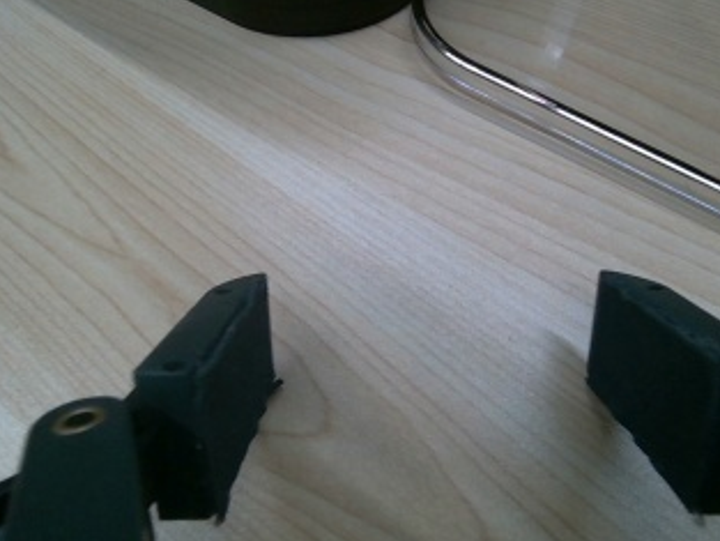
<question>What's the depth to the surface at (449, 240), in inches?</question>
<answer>Somewhere near 4.8 in.</answer>
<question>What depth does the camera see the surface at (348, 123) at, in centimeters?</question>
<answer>14.3 cm, roughly.</answer>
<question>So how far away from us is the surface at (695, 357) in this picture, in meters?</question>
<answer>Approximately 0.062 m.</answer>
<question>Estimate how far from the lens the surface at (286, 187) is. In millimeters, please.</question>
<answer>Roughly 132 mm.</answer>
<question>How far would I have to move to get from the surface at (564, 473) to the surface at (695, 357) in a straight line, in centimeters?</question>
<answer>It's about 4.2 cm.</answer>
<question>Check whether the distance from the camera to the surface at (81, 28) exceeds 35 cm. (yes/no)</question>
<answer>no</answer>
